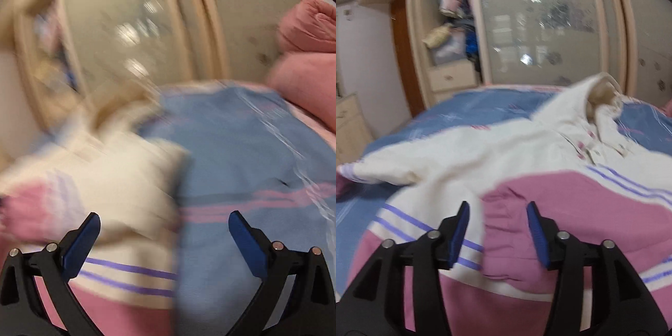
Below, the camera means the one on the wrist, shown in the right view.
> farther from camera: pixel (442, 85) than pixel (511, 114)? Return a boolean.
true
> Q: distance between the pink cuff at (509, 233) and pixel (442, 85) (cm)? Digits only.
132.7
> Which one is more distant from the lens: the pink cuff at (509, 233) or pixel (541, 220)?
pink cuff at (509, 233)
> What's the distance from my viewpoint to pixel (430, 199) (cm)? Digits only.
17.1
> Which has the larger distance to the camera, pixel (376, 196) or pixel (496, 84)?
pixel (496, 84)
